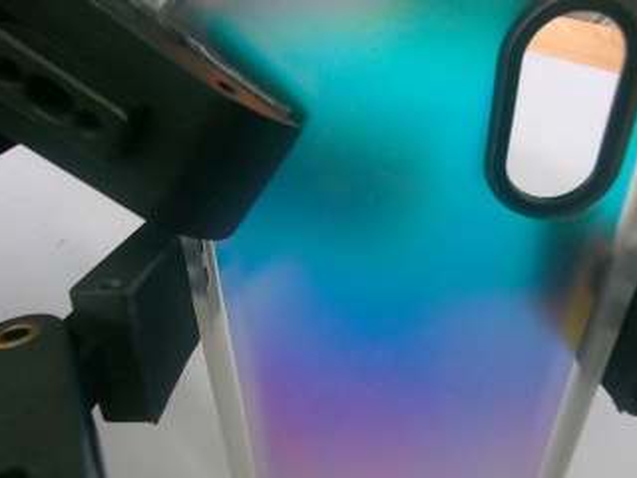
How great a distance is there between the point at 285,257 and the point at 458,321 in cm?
3.4

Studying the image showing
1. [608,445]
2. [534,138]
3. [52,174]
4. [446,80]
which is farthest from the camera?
[52,174]

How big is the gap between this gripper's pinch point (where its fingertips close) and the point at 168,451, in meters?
0.16

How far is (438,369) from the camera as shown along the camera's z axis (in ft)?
0.28

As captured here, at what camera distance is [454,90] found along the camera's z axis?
0.207 ft

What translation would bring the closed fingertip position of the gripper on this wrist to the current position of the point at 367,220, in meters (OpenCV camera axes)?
(-0.007, -0.010, -0.039)

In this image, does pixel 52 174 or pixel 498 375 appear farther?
pixel 52 174

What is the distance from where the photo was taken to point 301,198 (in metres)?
0.07

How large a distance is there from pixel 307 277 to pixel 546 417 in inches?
2.32

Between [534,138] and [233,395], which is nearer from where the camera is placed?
[233,395]

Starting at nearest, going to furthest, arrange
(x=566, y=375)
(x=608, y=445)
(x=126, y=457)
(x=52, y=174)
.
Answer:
(x=566, y=375), (x=608, y=445), (x=126, y=457), (x=52, y=174)

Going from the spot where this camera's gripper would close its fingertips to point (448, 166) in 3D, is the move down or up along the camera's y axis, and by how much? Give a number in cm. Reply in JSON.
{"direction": "up", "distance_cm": 1.8}

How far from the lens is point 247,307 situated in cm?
8.3

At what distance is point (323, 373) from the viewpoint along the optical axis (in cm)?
8.9

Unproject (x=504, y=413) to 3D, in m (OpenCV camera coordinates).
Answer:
(0.039, 0.037, 0.088)

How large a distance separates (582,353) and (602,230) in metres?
0.03

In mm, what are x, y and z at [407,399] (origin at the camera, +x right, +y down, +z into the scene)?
(19, 34, 90)

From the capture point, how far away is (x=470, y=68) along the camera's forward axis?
0.06m

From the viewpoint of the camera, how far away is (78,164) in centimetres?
6.3

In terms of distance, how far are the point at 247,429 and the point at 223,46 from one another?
0.08m

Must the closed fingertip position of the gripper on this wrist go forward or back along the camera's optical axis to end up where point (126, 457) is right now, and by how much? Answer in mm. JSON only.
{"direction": "forward", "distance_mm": 101}

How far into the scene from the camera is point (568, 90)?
31.4 cm

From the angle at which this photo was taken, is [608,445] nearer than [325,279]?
No

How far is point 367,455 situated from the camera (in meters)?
0.10

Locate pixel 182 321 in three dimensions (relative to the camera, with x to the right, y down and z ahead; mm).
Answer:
(-26, 16, 85)

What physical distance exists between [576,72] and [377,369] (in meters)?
0.34
